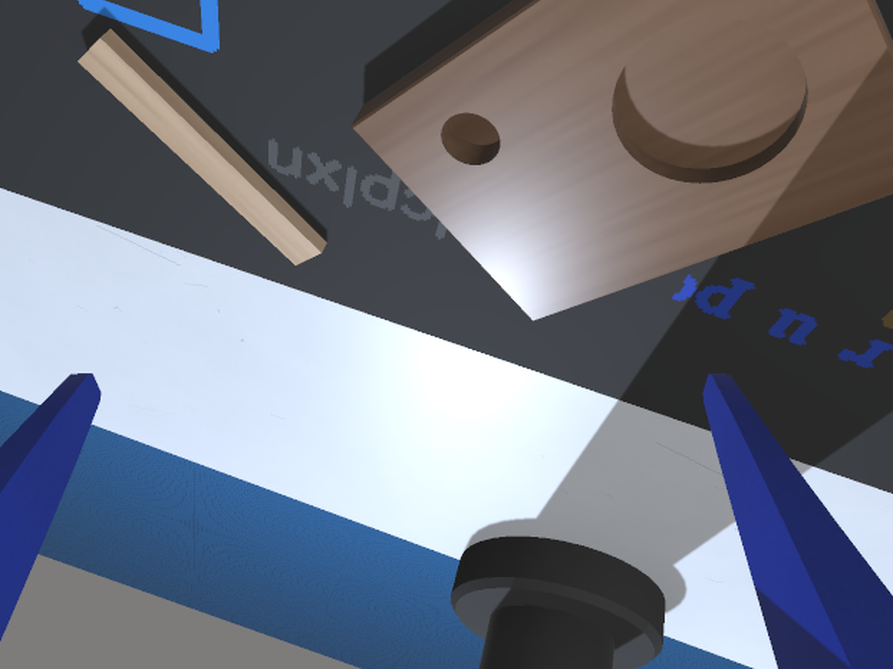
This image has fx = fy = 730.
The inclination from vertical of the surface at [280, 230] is 90 deg.
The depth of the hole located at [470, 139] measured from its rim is 0.7 cm.
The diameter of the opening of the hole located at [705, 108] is 3.3 cm.
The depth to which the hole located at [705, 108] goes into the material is 0.5 cm.
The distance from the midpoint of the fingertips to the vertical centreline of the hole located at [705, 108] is 4.9 cm.
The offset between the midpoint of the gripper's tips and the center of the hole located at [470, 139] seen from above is 1.2 cm.
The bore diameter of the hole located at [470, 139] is 1.2 cm.
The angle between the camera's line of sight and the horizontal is 38 deg.
